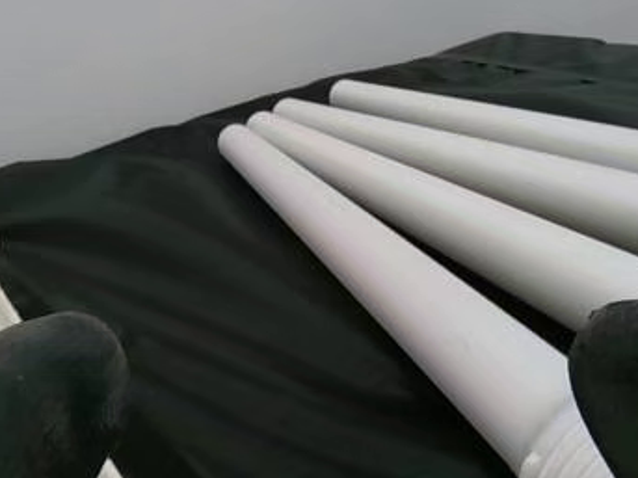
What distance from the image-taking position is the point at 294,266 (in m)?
0.418

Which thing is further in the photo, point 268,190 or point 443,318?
point 268,190

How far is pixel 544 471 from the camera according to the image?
0.667 feet

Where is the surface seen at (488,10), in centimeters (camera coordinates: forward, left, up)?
(80.5, -17.3, 23.3)

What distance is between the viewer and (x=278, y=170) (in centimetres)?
44.6

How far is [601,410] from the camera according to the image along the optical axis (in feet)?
0.310

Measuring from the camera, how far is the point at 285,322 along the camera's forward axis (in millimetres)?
370

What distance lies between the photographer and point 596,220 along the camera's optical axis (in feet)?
1.114

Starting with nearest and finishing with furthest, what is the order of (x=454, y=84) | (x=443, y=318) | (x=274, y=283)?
(x=443, y=318) < (x=274, y=283) < (x=454, y=84)

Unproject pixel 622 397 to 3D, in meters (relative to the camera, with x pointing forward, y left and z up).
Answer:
(0.090, -0.036, -0.019)

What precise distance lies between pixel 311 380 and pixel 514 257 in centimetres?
10.0

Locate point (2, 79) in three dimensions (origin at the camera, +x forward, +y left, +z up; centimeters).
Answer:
(51.0, 21.3, 10.7)

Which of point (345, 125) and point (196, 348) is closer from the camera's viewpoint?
point (196, 348)

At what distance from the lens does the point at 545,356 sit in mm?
244

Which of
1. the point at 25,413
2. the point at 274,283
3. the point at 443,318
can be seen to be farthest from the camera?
the point at 274,283

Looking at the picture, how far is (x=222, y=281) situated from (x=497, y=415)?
8.23 inches

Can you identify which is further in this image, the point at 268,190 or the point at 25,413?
the point at 268,190

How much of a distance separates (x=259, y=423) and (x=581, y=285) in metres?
0.136

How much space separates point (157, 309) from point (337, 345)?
104mm

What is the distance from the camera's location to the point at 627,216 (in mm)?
326

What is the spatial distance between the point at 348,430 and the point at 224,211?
8.63 inches

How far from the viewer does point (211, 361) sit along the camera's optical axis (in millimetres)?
347

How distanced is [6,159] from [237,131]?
16.1 centimetres
